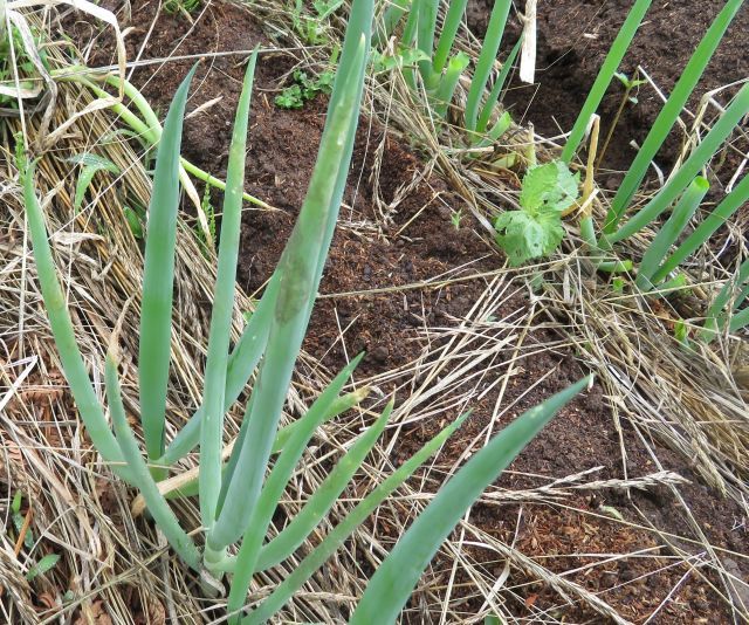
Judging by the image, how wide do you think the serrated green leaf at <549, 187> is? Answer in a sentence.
In reality, the serrated green leaf at <549, 187> is 5.0 cm wide.
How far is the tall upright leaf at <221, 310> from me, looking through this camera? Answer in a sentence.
The range from the camera to the tall upright leaf at <221, 310> is 66.7 cm.
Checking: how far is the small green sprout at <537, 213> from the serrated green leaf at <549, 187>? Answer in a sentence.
The real-world distance between the small green sprout at <537, 213> and the serrated green leaf at <549, 187> is approximately 2.3 cm.
